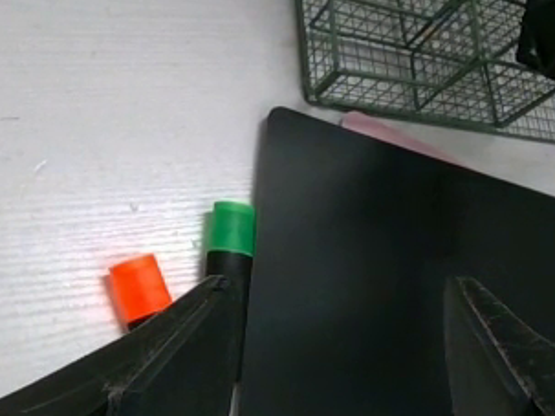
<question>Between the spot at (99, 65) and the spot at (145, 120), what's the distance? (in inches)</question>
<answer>1.7 inches</answer>
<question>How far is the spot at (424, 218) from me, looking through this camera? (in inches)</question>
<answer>19.6 inches</answer>
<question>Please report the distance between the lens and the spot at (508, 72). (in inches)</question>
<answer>23.3 inches</answer>
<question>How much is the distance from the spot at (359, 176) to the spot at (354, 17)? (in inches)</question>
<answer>5.4 inches</answer>
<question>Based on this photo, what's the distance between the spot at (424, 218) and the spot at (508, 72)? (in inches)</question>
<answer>7.1 inches</answer>
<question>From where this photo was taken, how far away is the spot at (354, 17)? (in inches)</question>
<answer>21.5 inches</answer>
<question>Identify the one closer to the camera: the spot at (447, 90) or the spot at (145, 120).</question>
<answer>the spot at (145, 120)</answer>
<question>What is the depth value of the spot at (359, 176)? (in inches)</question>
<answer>19.3 inches</answer>
